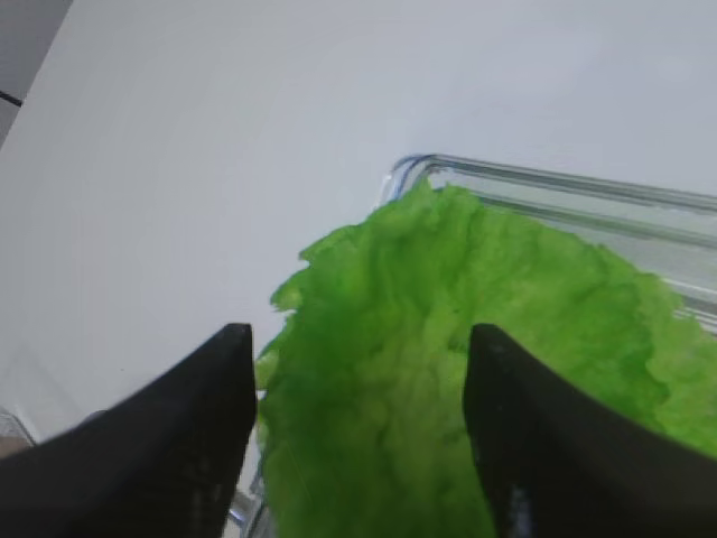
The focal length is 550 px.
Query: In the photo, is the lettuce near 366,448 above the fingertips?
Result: no
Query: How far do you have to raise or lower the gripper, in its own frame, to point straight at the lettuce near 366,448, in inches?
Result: down: 1.4 in
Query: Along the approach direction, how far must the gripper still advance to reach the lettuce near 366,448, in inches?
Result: 0.6 in
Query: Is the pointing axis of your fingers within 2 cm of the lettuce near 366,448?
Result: no
